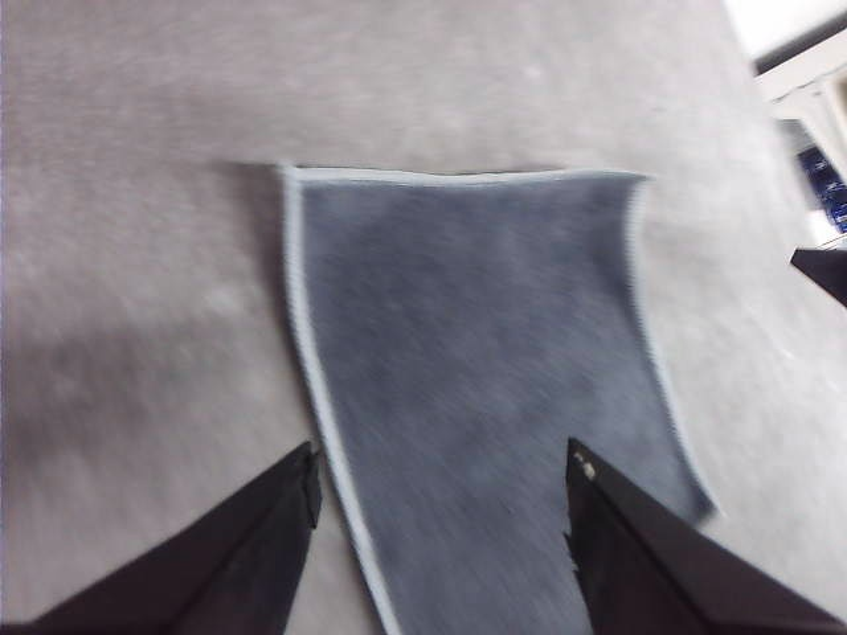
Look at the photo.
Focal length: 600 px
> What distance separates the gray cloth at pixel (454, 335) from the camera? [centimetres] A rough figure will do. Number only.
27
